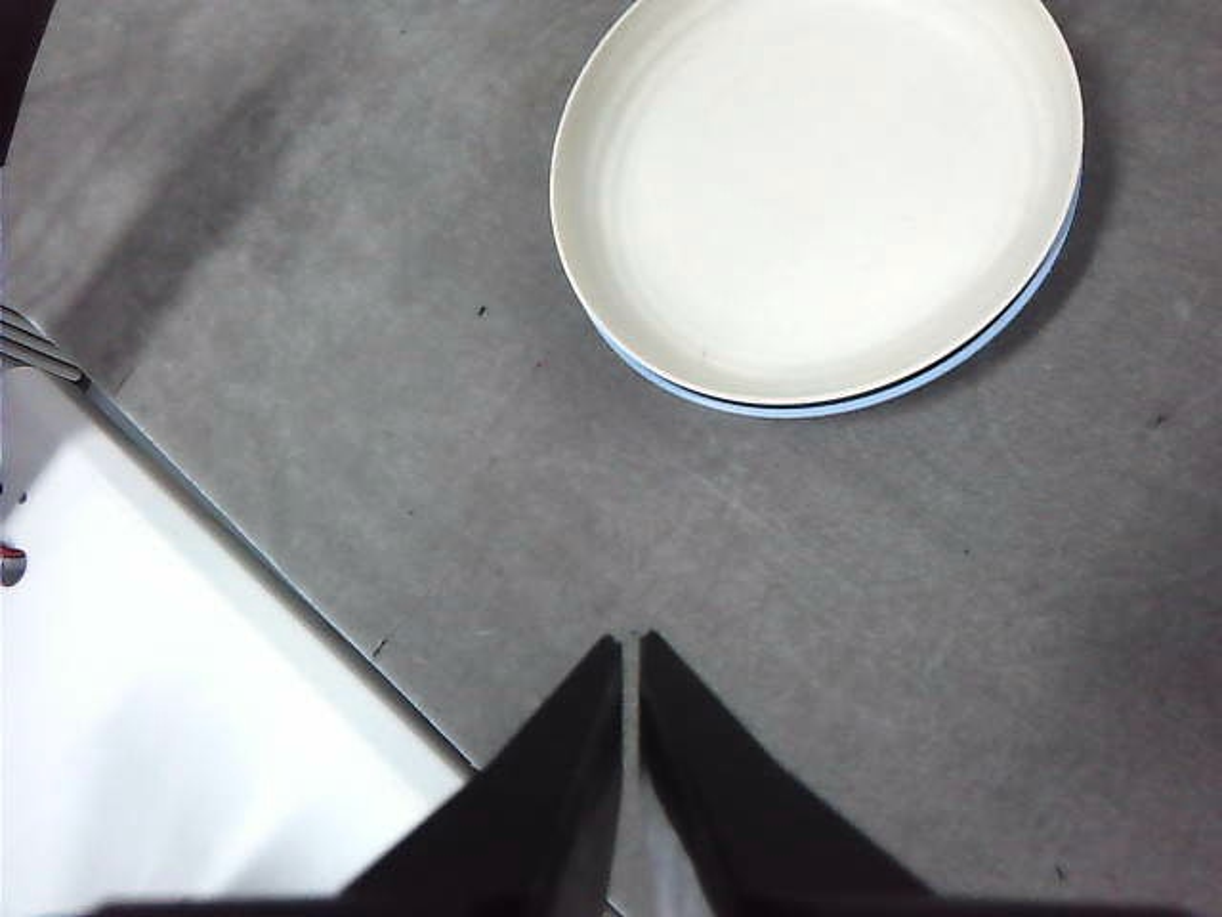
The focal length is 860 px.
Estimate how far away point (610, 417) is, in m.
0.367
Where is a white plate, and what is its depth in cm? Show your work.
Position in the image: (816, 191)
Edges: (550, 209), (1075, 209)
Apparent size = 1075 − 550 = 525 px
Actual size ≈ 19.8 cm
Distance from the camera = focal length × actual size / apparent size = 860 × 19.8 / 525 = 32.4 cm
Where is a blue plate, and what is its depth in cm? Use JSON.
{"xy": [883, 396], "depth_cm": 30.9}
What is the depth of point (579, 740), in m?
0.090
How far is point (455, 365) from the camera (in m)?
0.397
